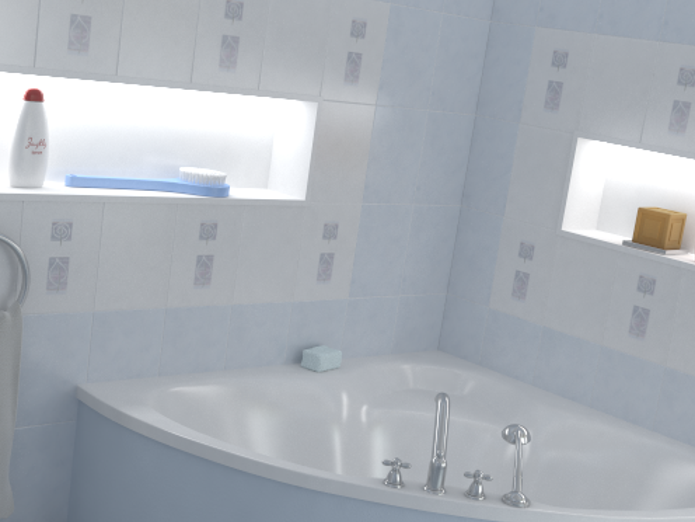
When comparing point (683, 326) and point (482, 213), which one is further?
point (482, 213)

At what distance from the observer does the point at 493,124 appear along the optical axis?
4470 mm

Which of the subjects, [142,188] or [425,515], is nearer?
[425,515]

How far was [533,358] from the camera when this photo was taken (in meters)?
4.35

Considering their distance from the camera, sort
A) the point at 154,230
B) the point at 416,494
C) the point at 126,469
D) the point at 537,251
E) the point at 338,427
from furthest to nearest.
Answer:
1. the point at 537,251
2. the point at 338,427
3. the point at 154,230
4. the point at 126,469
5. the point at 416,494

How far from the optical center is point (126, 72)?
138 inches

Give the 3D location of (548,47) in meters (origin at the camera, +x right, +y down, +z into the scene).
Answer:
(0.69, -0.73, 4.29)

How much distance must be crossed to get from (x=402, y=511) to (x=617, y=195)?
1661mm

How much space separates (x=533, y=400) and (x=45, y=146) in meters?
1.80

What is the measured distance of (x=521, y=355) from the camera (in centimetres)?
439

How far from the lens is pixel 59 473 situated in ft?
12.0

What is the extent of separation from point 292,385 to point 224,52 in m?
1.08

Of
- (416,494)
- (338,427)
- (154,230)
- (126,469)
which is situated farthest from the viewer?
(338,427)

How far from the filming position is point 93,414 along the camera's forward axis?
11.7 ft

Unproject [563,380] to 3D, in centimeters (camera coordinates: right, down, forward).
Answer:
(74, 41, 425)

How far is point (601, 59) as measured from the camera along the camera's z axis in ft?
13.5

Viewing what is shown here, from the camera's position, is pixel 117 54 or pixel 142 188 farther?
pixel 142 188

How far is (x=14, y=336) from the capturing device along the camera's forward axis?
11.1 ft

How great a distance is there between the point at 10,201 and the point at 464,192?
1806mm

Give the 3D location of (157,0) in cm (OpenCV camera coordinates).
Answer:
(-53, -73, 353)

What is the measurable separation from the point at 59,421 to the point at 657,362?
1879mm

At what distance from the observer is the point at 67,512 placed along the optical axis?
3.71 meters

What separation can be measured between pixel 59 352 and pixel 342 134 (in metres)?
1.19
